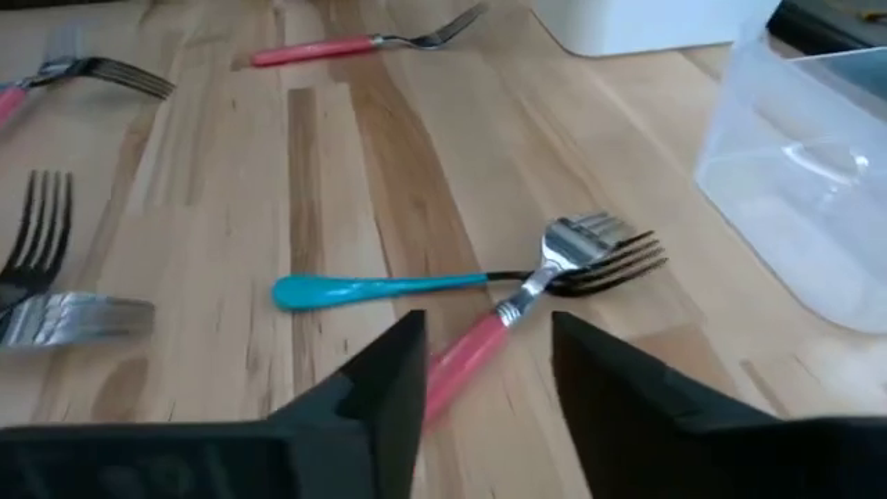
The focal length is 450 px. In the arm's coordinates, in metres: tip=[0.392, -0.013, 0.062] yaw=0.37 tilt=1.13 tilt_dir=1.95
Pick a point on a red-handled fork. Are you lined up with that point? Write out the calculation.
Red-handled fork: pixel (478, 344)
Going straight down, the gripper lands at: (484, 445)
Gap right in the picture ≈ -0.001 m
Gap up in the picture ≈ 0.035 m
Picture right, in the arm's axes = (cos(yaw), sin(yaw)) = (cos(0.37), sin(0.37)) = (0.932, 0.362)
Picture up, in the arm's axes = (-sin(yaw), cos(yaw)) = (-0.362, 0.932)
Move = gap right × picture right + gap up × picture up = -0.001 × (0.932, 0.362) + 0.035 × (-0.362, 0.932) = (-0.014, 0.032) m
Goal = tip + move = (0.392, -0.013) + (-0.014, 0.032) = (0.378, 0.019) m
Distance to move = √((-0.014)² + 0.032²) = 0.035 m
Lined up (within 0.02 m)? 0.035 ≥ 0.02, so no
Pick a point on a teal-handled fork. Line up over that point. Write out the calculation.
Teal-handled fork: pixel (404, 286)
Going straight down, the gripper lands at: (484, 445)
Gap right in the picture ≈ -0.034 m
Gap up in the picture ≈ 0.070 m
Picture right, in the arm's axes = (cos(yaw), sin(yaw)) = (cos(0.37), sin(0.37)) = (0.932, 0.362)
Picture up, in the arm's axes = (-sin(yaw), cos(yaw)) = (-0.362, 0.932)
Move = gap right × picture right + gap up × picture up = -0.034 × (0.932, 0.362) + 0.070 × (-0.362, 0.932) = (-0.057, 0.053) m
Goal = tip + move = (0.392, -0.013) + (-0.057, 0.053) = (0.335, 0.040) m
Distance to move = √((-0.057)² + 0.053²) = 0.078 m
Lined up before moving (within 0.02 m)? 0.078 ≥ 0.02, so no
